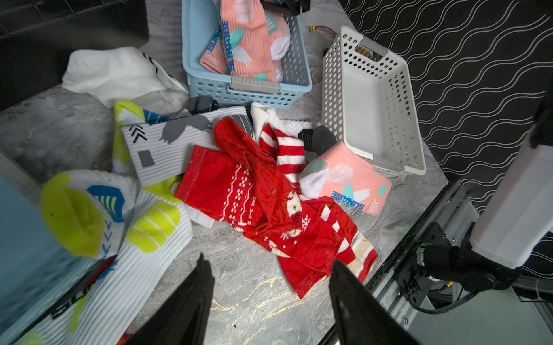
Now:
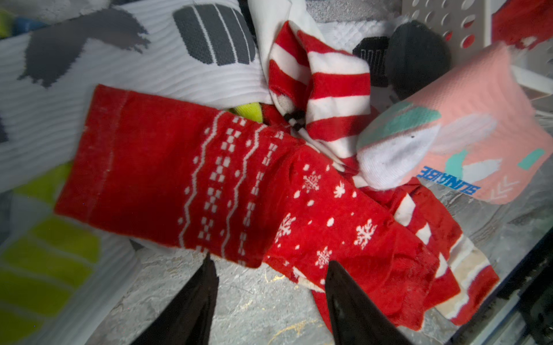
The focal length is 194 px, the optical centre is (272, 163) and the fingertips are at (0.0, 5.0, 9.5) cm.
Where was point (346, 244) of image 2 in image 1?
[296, 227]
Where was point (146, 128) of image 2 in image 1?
[212, 163]
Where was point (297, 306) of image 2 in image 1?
[270, 268]
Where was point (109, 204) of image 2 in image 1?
[194, 194]
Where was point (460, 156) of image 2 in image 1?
[349, 187]
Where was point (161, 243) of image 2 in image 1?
[213, 214]
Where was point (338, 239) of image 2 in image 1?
[292, 224]
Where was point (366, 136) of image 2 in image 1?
[302, 173]
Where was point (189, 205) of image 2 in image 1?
[229, 196]
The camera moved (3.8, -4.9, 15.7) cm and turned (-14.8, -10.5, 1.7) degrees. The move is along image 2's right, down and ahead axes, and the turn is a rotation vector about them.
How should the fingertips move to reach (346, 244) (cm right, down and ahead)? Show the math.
In image 1: (296, 227)
Lens distortion: small
Without the rotation = (296, 227) rotated by (14.8, 10.5, -1.7) degrees = (333, 175)
Parallax in y = 175 - 244 = -69 px
Pixels from centre = 175 - 163 = 12 px
Depth = (focal length * move down - pixels from centre * move ahead) / parallax = (194 * (-4.9) - 12 * 15.7) / (-69) = (-950.6 - 188.4) / (-69) = -1139 / (-69) = 16.5 cm
Right of the camera ~ 6.4 cm
Down from the camera ~ 6.5 cm
From the fingertips = (right, down, depth) - fingertips = (6.4, 6.5, 16.5) - (0.0, 5.0, 9.5) = (6.4, 1.5, 7.0) cm
Between the fingers? no
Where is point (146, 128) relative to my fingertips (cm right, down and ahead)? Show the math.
In image 1: (212, 163)
Lens distortion: small
Without the rotation = (212, 163) rotated by (14.8, 10.5, -1.7) degrees = (247, 114)
Parallax in x = 247 - 146 = 101 px
Pixels from centre = 247 - 272 = -25 px
Depth = (focal length * move right - pixels from centre * move ahead) / parallax = (194 * 3.8 - (-25) * 15.7) / 101 = (737.2 - (-392.5)) / 101 = 1129.7 / 101 = 11.2 cm
Right of the camera = (x - centre x) * depth / focal length = (146 - 272) * 11.2 / 194 = -7.3 cm
Down from the camera = (y - centre y) * depth / focal length = (128 - 163) * 11.2 / 194 = -2.0 cm
From the fingertips = (right, down, depth) - fingertips = (-7.3, -2.0, 11.2) - (0.0, 5.0, 9.5) = (-7.3, -7.0, 1.7) cm
Between the fingers? no
